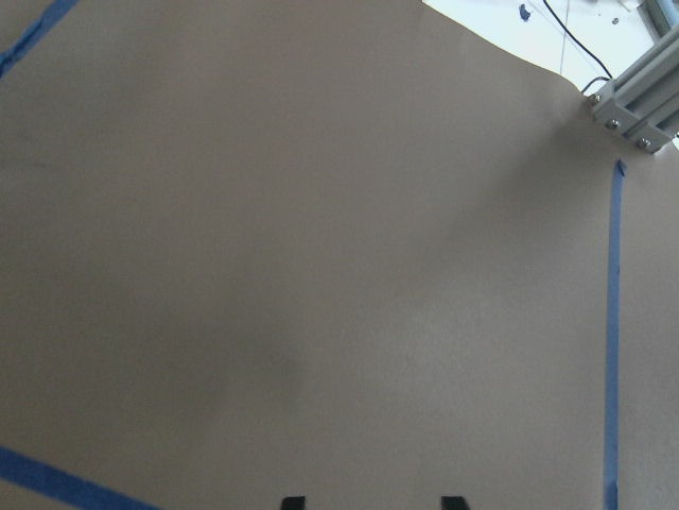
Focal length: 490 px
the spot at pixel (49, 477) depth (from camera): 196 millimetres
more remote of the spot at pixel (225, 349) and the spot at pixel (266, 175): the spot at pixel (266, 175)
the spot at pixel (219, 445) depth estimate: 222 millimetres
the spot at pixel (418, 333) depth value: 280 millimetres
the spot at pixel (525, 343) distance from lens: 302 millimetres
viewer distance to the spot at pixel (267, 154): 296 millimetres
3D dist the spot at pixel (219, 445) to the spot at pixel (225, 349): 44 millimetres
